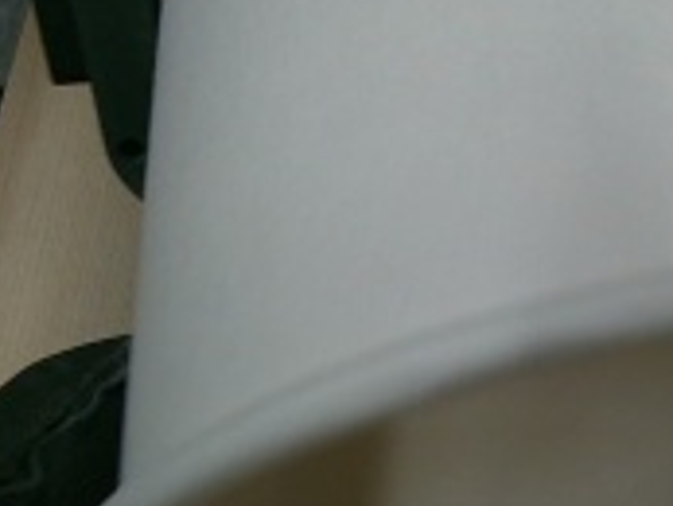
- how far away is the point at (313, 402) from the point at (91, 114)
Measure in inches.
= 7.4
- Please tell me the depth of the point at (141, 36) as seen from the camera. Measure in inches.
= 4.2
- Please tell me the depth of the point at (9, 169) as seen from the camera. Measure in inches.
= 8.6
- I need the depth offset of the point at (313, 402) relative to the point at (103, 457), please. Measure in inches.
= -1.0
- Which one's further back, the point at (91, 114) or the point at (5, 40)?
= point at (5, 40)
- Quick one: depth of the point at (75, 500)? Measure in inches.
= 2.9
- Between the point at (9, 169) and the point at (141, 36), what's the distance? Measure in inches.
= 4.9
